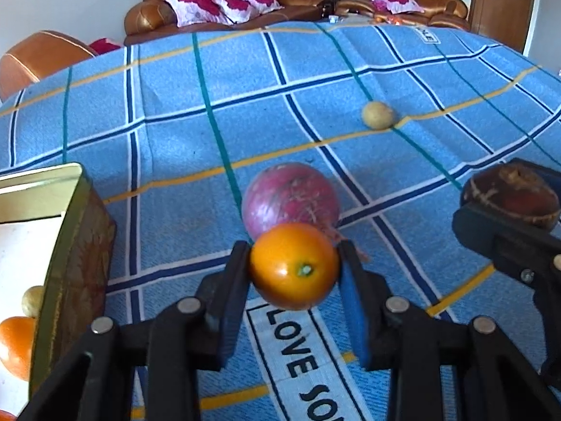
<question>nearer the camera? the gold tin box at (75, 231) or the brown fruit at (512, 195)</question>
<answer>the brown fruit</answer>
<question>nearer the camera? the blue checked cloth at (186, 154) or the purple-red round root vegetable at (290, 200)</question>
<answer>the purple-red round root vegetable</answer>
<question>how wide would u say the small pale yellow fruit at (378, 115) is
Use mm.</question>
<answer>about 31 millimeters</answer>
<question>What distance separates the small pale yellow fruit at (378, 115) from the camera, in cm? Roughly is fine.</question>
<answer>about 26 centimeters</answer>
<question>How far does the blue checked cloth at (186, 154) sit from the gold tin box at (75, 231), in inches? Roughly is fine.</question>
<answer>about 5 inches</answer>
